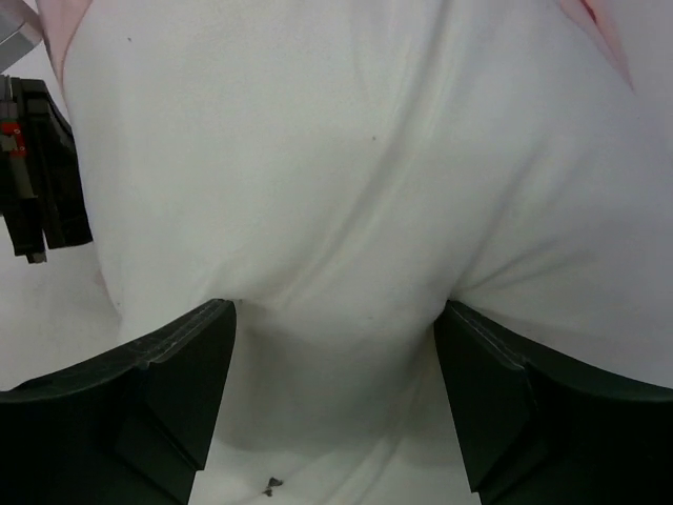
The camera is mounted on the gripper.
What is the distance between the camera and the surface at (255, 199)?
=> 133 mm
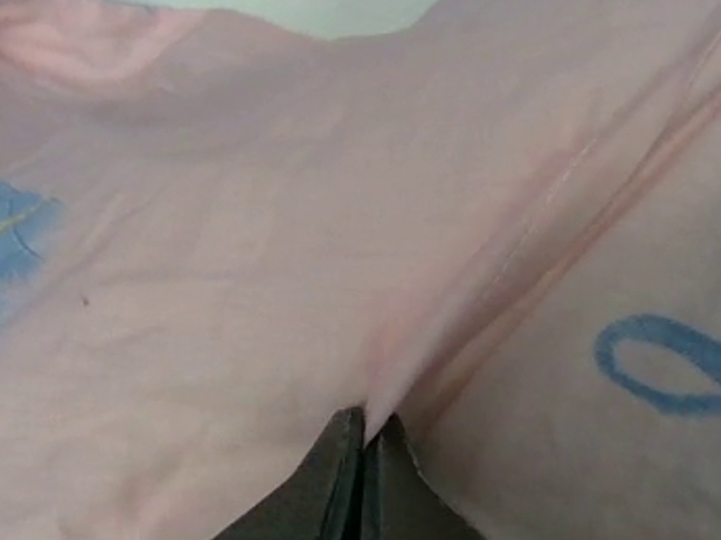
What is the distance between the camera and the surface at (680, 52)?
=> 204 mm
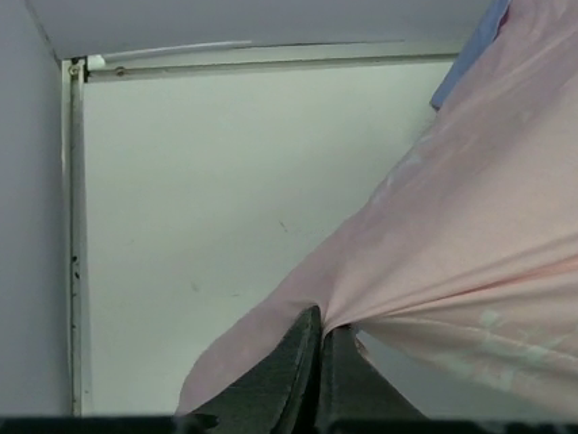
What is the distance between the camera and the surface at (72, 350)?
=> 504 mm
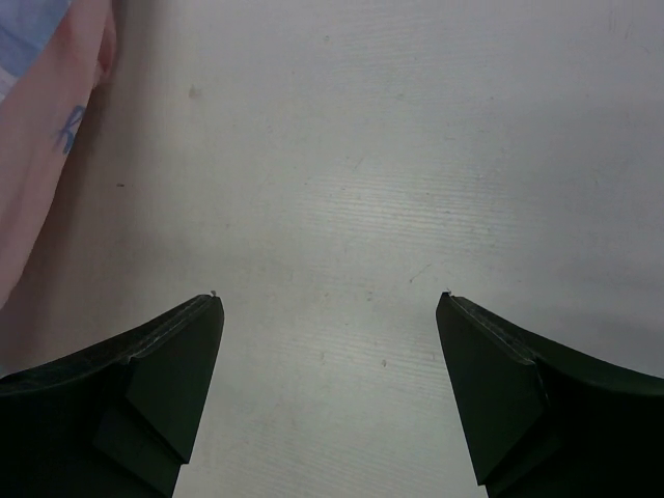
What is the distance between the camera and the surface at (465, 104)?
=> 288 mm
